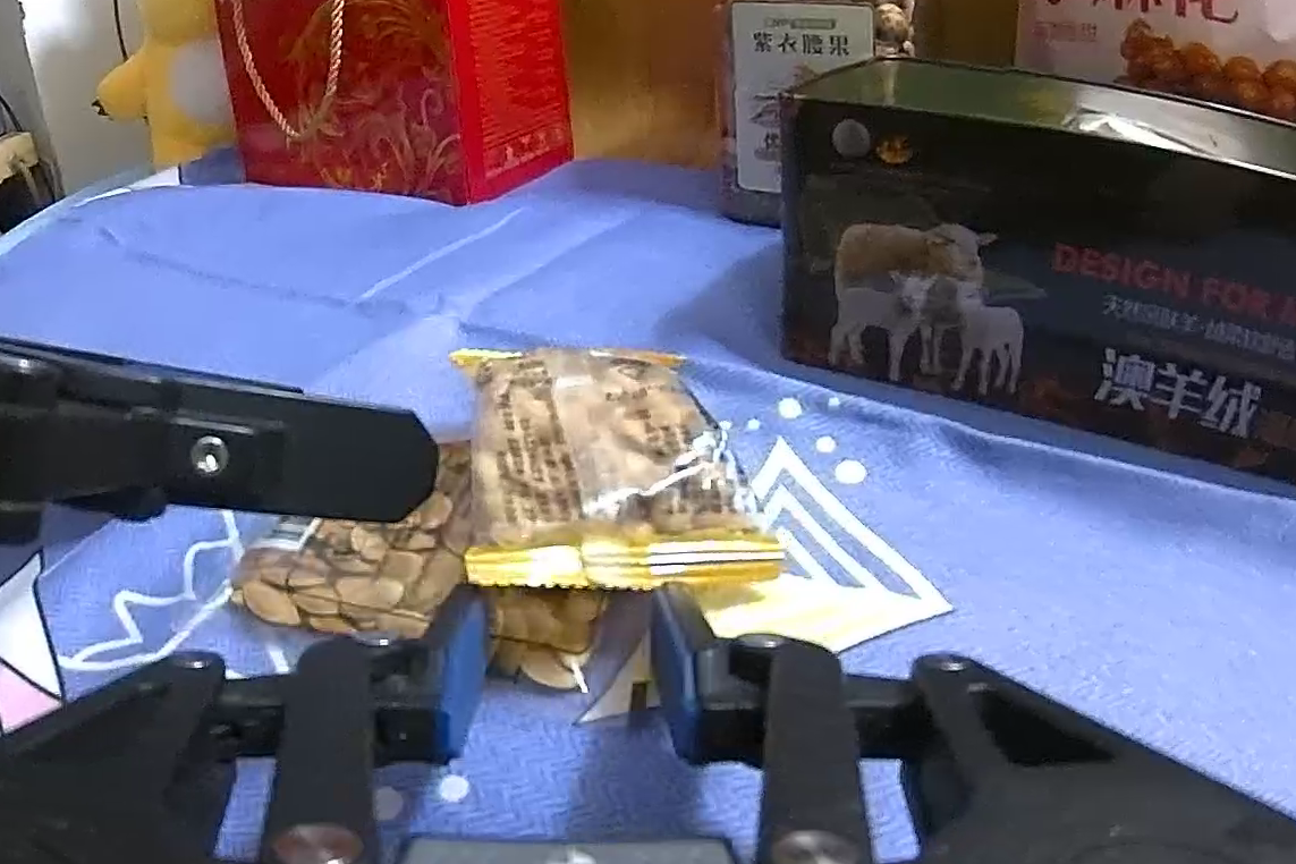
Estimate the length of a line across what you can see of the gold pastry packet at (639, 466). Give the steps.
Actual size ≈ 4.8 cm
Endpoints: (473, 472), (736, 464)
Apparent size = sqrt((736 - 473)^2 + (472 - 464)^2) = 263 px
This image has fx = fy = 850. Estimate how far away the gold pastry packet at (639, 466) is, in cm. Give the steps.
Distance from the camera = focal length * actual size / apparent size = 850 * 4.8 / 263 = 15.5 cm
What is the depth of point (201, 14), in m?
0.482
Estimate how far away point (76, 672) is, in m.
0.167
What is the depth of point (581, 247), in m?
0.346
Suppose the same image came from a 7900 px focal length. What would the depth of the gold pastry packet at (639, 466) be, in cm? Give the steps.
Distance from the camera = focal length * actual size / apparent size = 7900 * 4.8 / 263 = 144.2 cm
